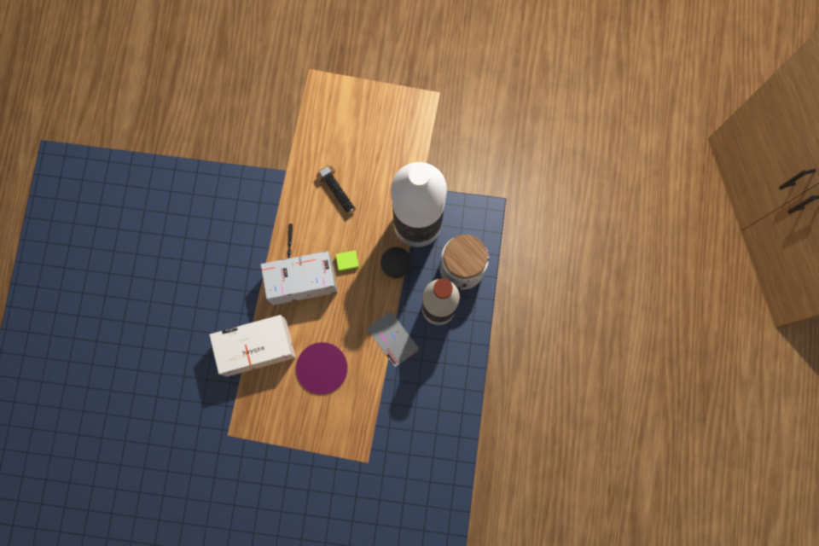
farther item, the spot at x=611, y=353 vs the bottle @ x=439, y=301: The spot at x=611, y=353
the bolt @ x=335, y=188 range from camera: 1.62 metres
viewer distance to the ball @ x=396, y=262: 1.57 metres
the jar @ x=464, y=261 z-depth: 1.51 metres
depth of the spot at x=337, y=381: 1.58 metres
the spot at x=36, y=181 range from camera: 1.65 metres
the bolt @ x=335, y=188 to the bottle @ x=439, y=301 straight line: 0.34 metres
